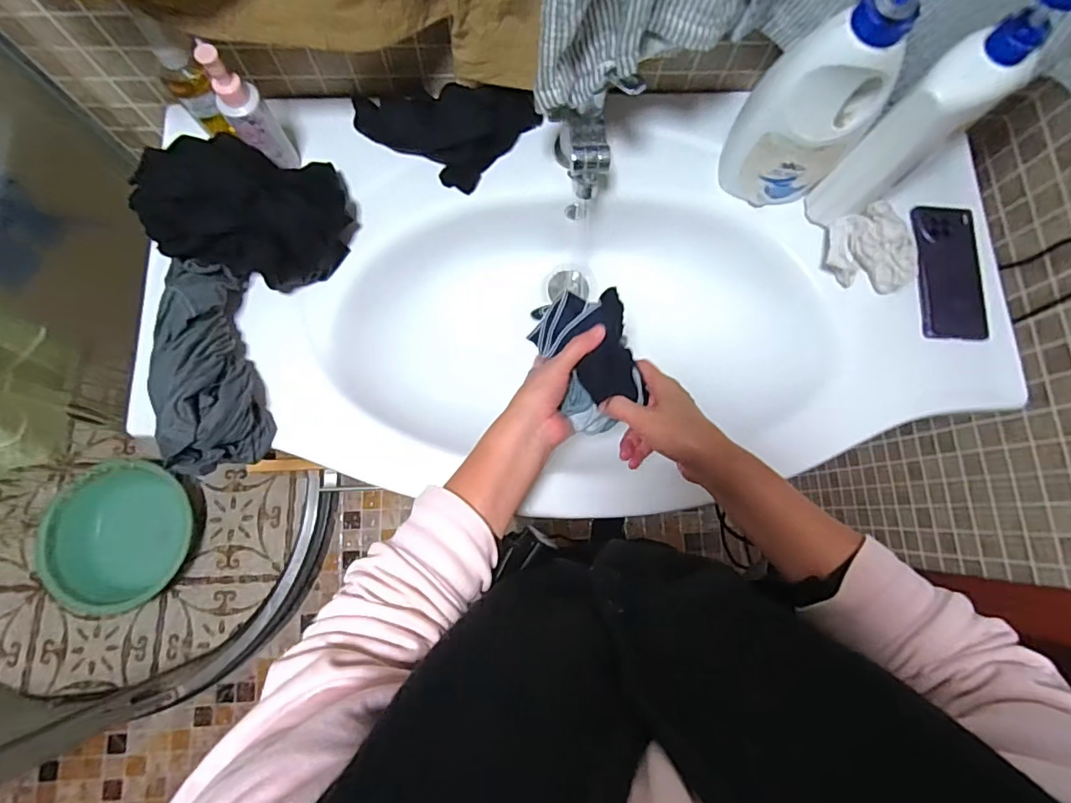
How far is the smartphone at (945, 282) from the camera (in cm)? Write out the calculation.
Opposite edges: (942, 207), (957, 340)
Real size parallel to the image plane ≈ 15.6 cm
Size in the image = sqrt((957 - 942)^2 + (340 - 207)^2) = 134 px
Focal length ≈ 520 px
Depth = focal length * real size / size in the image = 520 * 15.6 / 134 = 60.5 cm
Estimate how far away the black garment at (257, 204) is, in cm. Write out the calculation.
Opposite edges: (131, 177), (350, 240)
Real size parallel to the image plane ≈ 23.9 cm
Size in the image = sqrt((350 - 131)^2 + (240 - 177)^2) = 228 px
Depth = focal length * real size / size in the image = 520 * 23.9 / 228 = 54.5 cm
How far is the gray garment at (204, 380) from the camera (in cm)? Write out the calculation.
Opposite edges: (175, 259), (215, 470)
Real size parallel to the image plane ≈ 21.9 cm
Size in the image = sqrt((215 - 175)^2 + (470 - 259)^2) = 215 px
Depth = focal length * real size / size in the image = 520 * 21.9 / 215 = 53.0 cm
